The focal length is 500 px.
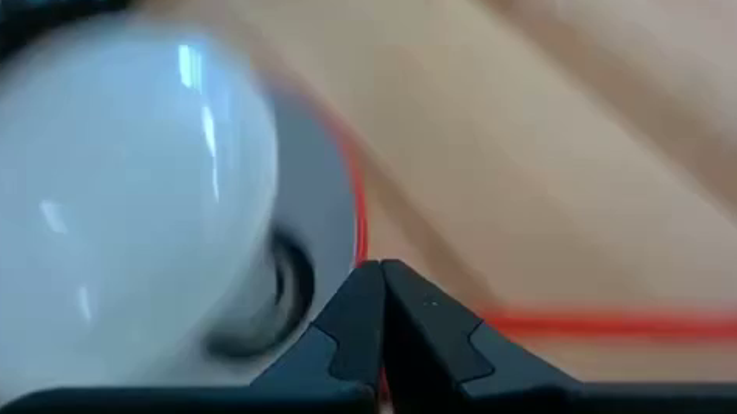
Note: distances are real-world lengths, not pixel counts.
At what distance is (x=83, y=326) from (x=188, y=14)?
0.272 metres

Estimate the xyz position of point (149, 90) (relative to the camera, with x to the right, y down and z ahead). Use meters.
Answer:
(-0.056, -0.030, 0.127)

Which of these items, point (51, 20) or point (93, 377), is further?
point (51, 20)

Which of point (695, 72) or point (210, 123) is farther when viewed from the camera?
point (695, 72)

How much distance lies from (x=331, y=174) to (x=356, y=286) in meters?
0.182

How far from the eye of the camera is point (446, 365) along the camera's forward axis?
2.54 inches

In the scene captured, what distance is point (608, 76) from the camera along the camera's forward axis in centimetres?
23.2

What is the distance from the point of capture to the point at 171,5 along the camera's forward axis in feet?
1.105

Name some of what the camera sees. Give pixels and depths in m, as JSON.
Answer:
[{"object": "lamp shade", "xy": [86, 208], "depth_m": 0.120}, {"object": "wooden tabletop", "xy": [598, 123], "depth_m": 0.230}]

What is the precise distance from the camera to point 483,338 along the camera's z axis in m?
0.072

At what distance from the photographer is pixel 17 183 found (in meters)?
0.122

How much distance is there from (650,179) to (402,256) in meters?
0.114

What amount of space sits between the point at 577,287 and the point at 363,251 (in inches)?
3.91

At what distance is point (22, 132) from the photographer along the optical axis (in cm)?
12.7

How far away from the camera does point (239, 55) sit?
309 mm

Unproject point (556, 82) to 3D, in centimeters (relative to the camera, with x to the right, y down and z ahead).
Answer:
(8.7, -5.8, 23.9)

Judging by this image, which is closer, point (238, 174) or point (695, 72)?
point (238, 174)

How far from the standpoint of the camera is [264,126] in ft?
0.421
